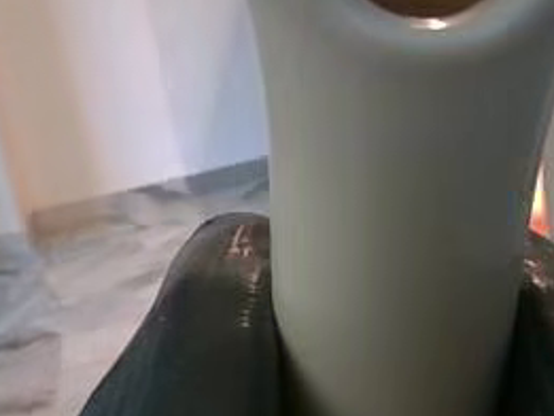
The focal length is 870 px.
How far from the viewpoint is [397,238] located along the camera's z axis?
62mm

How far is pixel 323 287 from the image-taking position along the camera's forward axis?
6.6cm

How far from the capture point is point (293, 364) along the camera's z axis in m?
0.07

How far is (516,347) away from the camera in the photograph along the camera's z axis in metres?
0.07

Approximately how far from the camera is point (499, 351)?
2.80 inches

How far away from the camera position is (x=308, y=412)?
70 millimetres
